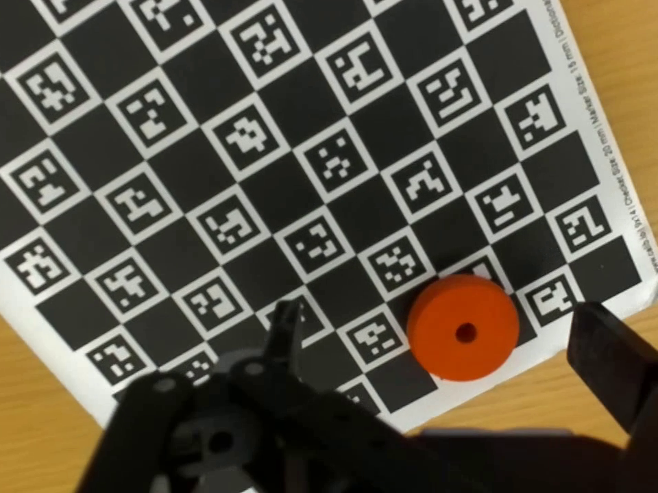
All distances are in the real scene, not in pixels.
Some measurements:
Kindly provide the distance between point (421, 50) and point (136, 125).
Just about 8.8 cm.
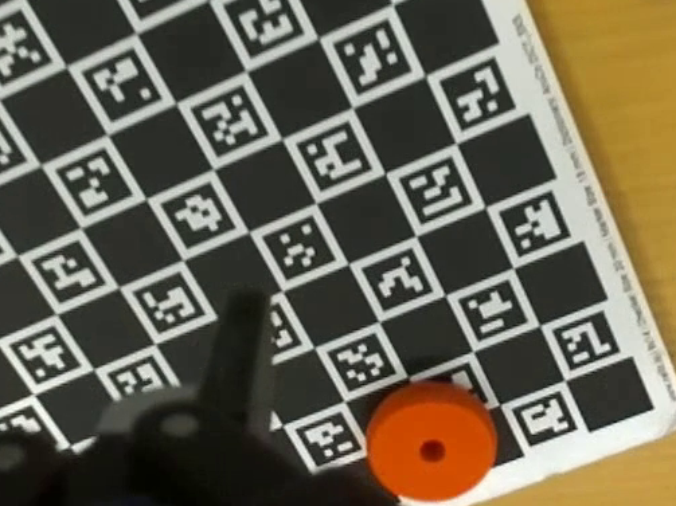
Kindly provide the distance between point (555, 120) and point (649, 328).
Just about 6.9 cm.
